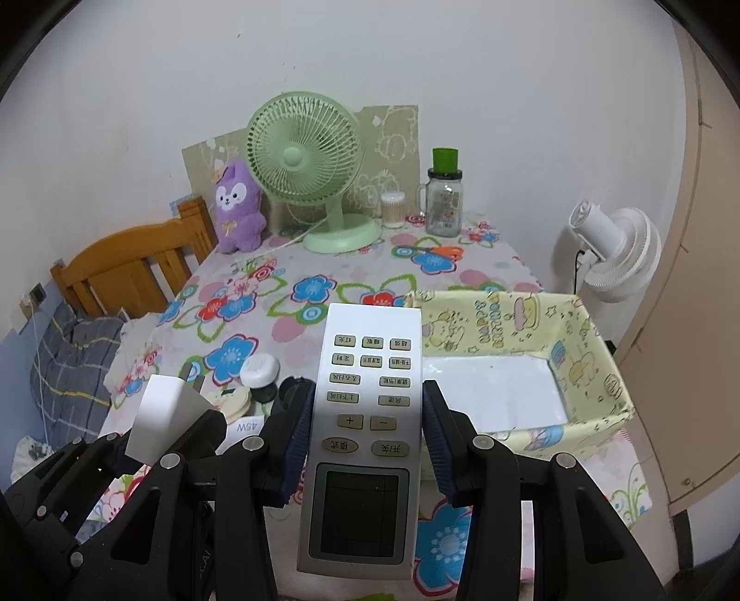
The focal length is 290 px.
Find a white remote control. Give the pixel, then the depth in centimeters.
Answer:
(366,416), 10.5 centimeters

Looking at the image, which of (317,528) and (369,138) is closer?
(317,528)

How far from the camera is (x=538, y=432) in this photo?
0.151 metres

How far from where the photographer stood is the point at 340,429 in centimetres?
10.3

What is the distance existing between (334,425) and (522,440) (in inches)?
5.05

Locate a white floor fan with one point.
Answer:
[611, 250]

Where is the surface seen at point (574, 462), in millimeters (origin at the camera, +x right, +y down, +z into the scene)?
(62, 44, 60)

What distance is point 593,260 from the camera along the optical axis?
572 millimetres

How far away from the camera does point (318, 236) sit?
58.5cm

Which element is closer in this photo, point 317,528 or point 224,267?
point 317,528

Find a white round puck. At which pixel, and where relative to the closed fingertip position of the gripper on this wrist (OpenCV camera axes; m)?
(260, 370), offset (-0.126, 0.026, 0.182)

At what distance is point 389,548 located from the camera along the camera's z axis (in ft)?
0.245

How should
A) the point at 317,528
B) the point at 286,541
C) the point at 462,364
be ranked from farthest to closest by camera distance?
the point at 462,364 → the point at 286,541 → the point at 317,528

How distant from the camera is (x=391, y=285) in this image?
455 mm

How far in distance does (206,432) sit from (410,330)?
10.8cm

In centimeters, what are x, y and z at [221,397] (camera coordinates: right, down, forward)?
(-17.3, 9.6, 29.6)

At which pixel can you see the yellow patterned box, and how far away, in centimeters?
[597, 352], 20.0 centimeters

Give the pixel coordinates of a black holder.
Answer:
[296,388]

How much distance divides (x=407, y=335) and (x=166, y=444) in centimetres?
12.3

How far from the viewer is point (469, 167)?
600 mm

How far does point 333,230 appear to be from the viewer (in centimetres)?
58.9
